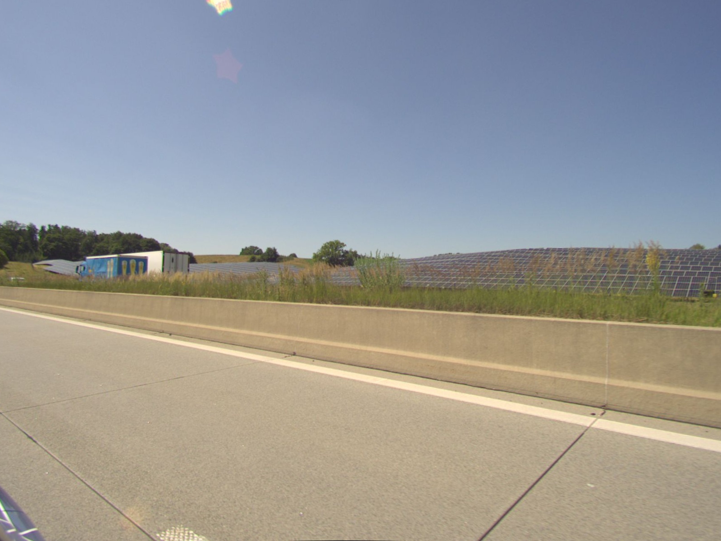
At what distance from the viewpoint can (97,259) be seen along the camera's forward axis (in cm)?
3880

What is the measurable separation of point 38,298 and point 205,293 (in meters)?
12.1

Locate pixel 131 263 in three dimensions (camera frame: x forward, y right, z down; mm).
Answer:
(34702, -17892, -493)

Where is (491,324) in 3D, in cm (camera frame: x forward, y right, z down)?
(585, 169, 68)

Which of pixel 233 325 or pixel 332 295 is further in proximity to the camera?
pixel 233 325

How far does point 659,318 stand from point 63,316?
17.8 m

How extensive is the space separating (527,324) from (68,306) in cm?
1624

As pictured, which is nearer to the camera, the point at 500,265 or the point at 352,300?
the point at 500,265

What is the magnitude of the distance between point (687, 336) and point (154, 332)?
11.1 meters

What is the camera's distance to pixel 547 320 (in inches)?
213

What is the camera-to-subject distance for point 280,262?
10.9m

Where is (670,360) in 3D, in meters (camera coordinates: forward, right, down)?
(4.68, 3.16, 0.90)

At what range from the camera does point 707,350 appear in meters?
4.44

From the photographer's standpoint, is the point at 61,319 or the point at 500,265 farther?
the point at 61,319

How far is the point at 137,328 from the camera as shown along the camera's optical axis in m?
12.1

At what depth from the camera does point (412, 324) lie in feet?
21.7

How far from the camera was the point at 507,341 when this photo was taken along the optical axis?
5.65m

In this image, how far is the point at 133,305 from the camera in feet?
41.2

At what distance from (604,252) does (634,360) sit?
4.06 feet

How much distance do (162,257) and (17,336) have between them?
3040 centimetres

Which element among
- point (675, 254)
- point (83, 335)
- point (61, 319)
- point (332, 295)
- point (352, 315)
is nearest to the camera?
point (675, 254)

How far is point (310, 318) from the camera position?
313 inches

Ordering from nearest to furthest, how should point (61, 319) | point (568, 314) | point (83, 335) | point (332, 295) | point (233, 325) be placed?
1. point (568, 314)
2. point (332, 295)
3. point (233, 325)
4. point (83, 335)
5. point (61, 319)
